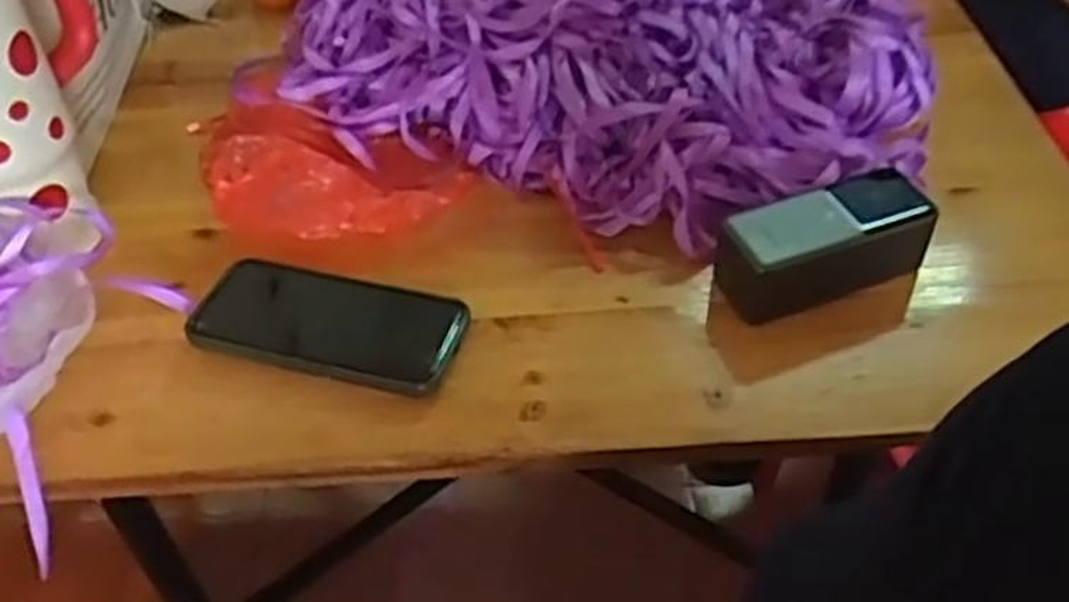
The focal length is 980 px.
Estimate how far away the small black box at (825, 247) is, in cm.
61.8
